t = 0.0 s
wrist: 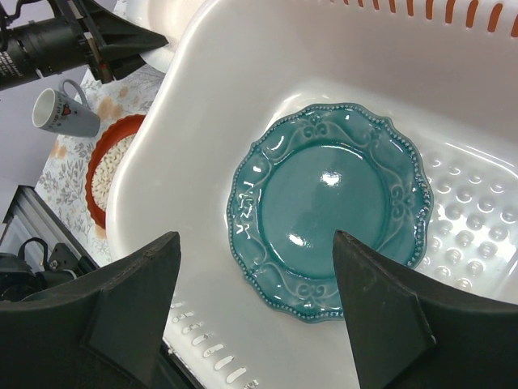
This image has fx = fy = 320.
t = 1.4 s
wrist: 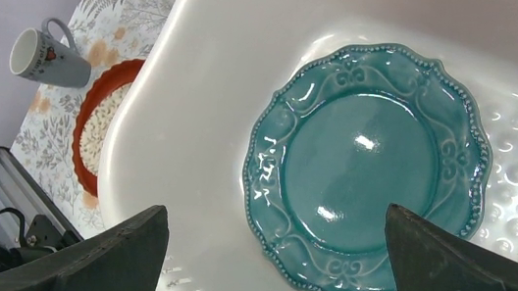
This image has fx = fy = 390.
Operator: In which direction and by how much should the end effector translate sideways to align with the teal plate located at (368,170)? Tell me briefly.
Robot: Best guess: 7.1 centimeters right.
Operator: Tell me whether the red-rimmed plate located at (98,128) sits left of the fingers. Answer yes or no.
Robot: Yes
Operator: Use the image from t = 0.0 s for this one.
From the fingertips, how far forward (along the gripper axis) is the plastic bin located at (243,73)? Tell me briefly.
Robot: Roughly 22.5 centimeters.
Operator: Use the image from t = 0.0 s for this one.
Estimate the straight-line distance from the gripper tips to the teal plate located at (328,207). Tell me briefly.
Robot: About 17.1 centimeters.
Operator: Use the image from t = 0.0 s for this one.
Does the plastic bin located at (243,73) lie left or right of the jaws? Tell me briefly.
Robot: Going by the photo, left.
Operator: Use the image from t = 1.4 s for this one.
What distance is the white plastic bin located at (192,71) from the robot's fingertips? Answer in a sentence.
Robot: The fingertips are 21.1 centimeters from the white plastic bin located at (192,71).
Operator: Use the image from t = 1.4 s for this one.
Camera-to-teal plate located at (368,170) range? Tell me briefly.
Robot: Maybe 30.6 centimeters.
